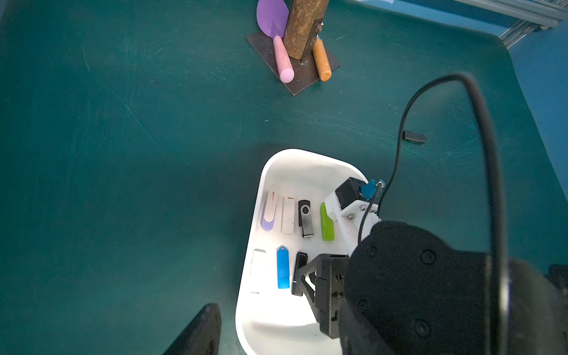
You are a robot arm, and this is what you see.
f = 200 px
**Question:** Between the white storage box at column 269, row 320 and the point at column 288, row 304, what's the distance? A rough figure will do.
**Answer:** 3 cm.

**Question:** Relative to the camera, is the white storage box at column 269, row 320 nearer than the point at column 110, row 35? Write 1 for yes and 0 for no.
**Answer:** 1

**Question:** Does the lilac stick at column 269, row 212 sit beyond the 20 cm mark from the camera? Write 1 for yes and 0 for no.
**Answer:** 1

**Question:** i need the depth for the point at column 248, row 109
A rough figure will do.
**Answer:** 34 cm.

**Question:** From this vantage point, how far off is the point at column 288, row 304? A rough figure will do.
**Answer:** 28 cm.

